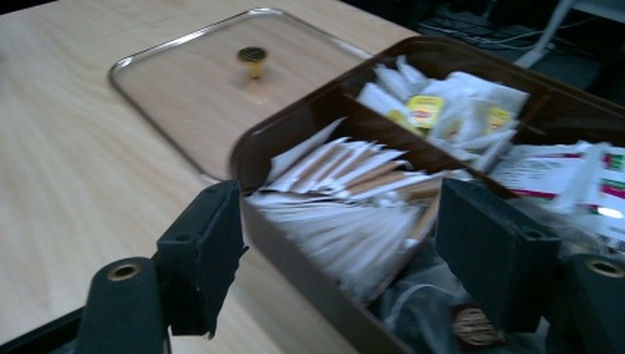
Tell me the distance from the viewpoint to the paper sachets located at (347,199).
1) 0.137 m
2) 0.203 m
2)
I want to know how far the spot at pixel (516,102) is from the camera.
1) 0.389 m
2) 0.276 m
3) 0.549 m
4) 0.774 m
2)
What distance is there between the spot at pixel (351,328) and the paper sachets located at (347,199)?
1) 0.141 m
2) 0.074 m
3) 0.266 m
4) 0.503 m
2)
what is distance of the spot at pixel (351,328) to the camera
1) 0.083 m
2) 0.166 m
2)
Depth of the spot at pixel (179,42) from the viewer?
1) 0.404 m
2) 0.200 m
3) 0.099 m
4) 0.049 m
1)
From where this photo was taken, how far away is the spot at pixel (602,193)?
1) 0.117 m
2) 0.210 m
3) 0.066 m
2)
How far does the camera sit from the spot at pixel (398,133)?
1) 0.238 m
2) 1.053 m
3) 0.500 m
1)
